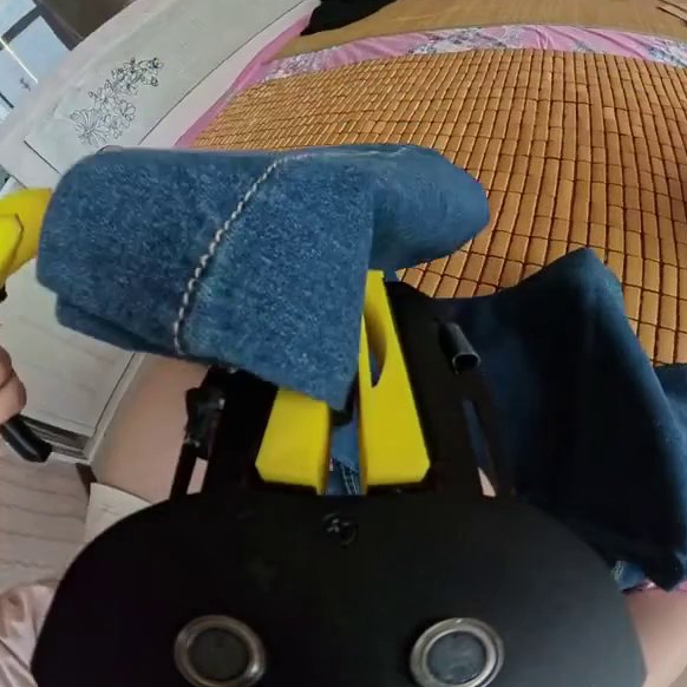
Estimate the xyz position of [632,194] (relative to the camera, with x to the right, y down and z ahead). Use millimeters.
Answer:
(415, -185, 329)

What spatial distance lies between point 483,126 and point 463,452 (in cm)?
62.5

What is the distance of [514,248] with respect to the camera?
1.278ft

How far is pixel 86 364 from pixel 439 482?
5.793ft

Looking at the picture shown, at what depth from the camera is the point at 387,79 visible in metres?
0.658

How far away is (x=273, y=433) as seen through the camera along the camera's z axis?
72 mm

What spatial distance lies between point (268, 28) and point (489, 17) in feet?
3.488

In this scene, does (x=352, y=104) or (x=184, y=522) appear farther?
(x=352, y=104)

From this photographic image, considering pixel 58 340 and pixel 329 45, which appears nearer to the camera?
pixel 329 45

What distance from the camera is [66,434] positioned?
1.425 meters

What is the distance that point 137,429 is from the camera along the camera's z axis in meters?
0.437

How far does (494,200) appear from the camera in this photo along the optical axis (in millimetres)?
429

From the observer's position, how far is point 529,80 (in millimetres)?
474

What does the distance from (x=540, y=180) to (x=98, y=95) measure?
1.416m

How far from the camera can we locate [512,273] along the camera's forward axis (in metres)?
0.381

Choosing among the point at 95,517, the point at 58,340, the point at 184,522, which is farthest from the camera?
the point at 58,340

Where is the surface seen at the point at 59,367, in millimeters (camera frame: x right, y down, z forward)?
(-1313, 187, 1232)

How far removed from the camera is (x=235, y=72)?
108.0cm

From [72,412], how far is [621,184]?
211.4 cm

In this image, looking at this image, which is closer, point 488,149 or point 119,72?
point 488,149

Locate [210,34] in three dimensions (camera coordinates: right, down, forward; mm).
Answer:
(-583, -1264, 923)

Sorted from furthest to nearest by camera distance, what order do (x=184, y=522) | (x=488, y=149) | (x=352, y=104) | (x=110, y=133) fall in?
(x=110, y=133) → (x=352, y=104) → (x=488, y=149) → (x=184, y=522)

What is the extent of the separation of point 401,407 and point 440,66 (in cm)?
88.8
